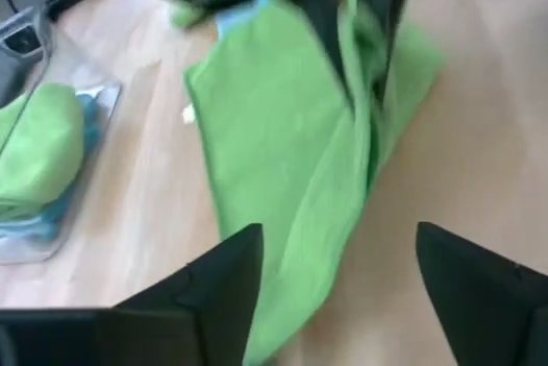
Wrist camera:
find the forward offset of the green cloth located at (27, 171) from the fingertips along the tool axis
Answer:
Estimated 8.6 in.
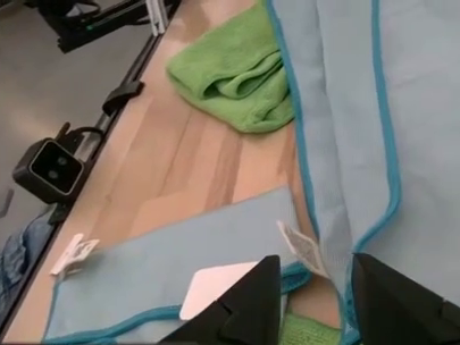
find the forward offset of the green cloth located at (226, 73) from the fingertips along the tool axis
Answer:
Estimated 10.7 in.
